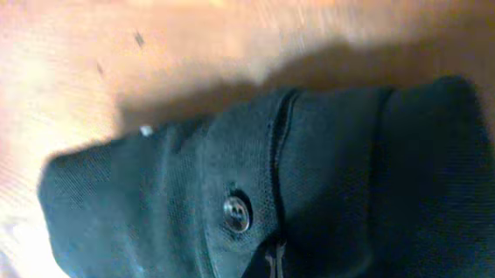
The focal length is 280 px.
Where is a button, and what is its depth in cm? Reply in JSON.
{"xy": [235, 208], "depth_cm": 9.4}
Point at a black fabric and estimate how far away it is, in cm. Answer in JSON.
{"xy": [361, 166], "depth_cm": 8.6}
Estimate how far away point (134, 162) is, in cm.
12.5
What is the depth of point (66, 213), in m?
0.136
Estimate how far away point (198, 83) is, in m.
0.138
